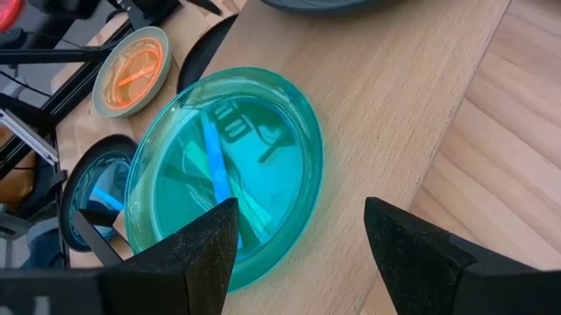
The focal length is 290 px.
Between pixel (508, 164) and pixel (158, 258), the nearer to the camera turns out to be pixel (158, 258).
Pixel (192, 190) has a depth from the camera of 21.2 cm.
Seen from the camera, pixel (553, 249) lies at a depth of 22.9 cm.
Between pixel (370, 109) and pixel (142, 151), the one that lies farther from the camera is pixel (142, 151).
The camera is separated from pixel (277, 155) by 19.4 cm.
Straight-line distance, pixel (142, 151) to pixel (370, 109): 17.9 cm.
